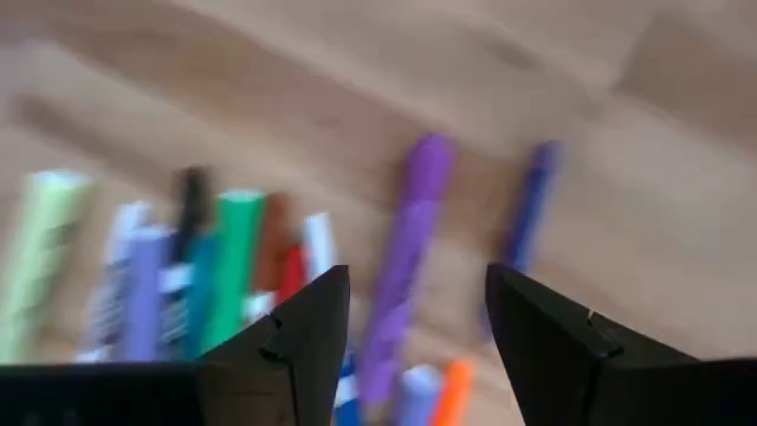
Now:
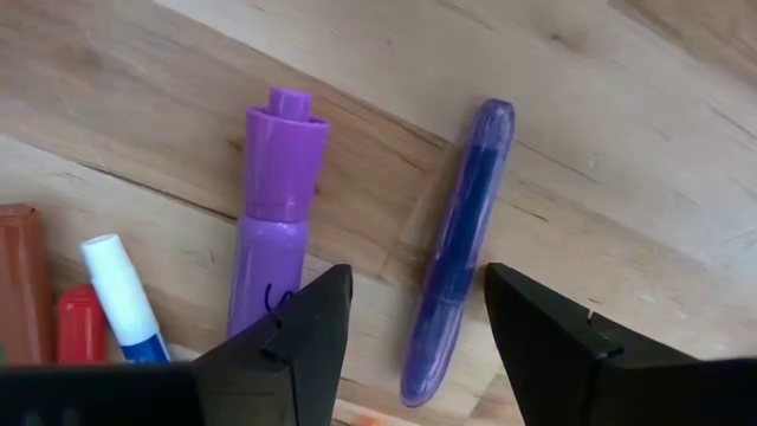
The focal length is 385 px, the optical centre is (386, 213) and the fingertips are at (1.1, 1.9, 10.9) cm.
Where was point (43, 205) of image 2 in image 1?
[290, 194]
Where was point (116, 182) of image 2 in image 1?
[325, 187]
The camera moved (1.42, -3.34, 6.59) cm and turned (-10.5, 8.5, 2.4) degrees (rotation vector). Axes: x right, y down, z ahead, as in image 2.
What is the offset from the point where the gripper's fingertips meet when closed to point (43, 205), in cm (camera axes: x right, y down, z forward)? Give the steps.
Match in image 1: (290, 194)
Lens distortion: small
With the camera's turn undone = (290, 194) rotated by (10.5, -8.5, -2.4) degrees = (221, 125)
Parallax in x = 221 - 43 = 178 px
Pixels from centre = 221 - 386 = -165 px
Depth = (focal length * move right - pixels from centre * move ahead) / parallax = (385 * 1.42 - (-165) * 6.59) / 178 = (546.7 - (-1087.35)) / 178 = 1634.05 / 178 = 9.2 cm
Right of the camera = (x - centre x) * depth / focal length = (43 - 386) * 9.2 / 385 = -8.2 cm
Down from the camera = (y - centre y) * depth / focal length = (205 - 213) * 9.2 / 385 = -0.2 cm
Offset = (right, down, depth) - fingertips = (-8.2, -0.2, 9.2) - (1.1, 1.9, 10.9) = (-9.3, -2.1, -1.7) cm
If I closed now, would that point be between the fingertips? no
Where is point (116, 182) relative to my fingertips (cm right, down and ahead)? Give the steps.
Match in image 1: (325, 187)
Lens distortion: small
With the camera's turn undone = (325, 187) rotated by (10.5, -8.5, -2.4) degrees = (259, 116)
Parallax in x = 259 - 116 = 143 px
Pixels from centre = 259 - 386 = -127 px
Depth = (focal length * move right - pixels from centre * move ahead) / parallax = (385 * 1.42 - (-127) * 6.59) / 143 = (546.7 - (-836.93)) / 143 = 1383.63 / 143 = 9.7 cm
Right of the camera = (x - centre x) * depth / focal length = (116 - 386) * 9.7 / 385 = -6.8 cm
Down from the camera = (y - centre y) * depth / focal length = (182 - 213) * 9.7 / 385 = -0.8 cm
Offset = (right, down, depth) - fingertips = (-6.8, -0.8, 9.7) - (1.1, 1.9, 10.9) = (-7.9, -2.7, -1.2) cm
If I closed now, would that point be between the fingertips? no
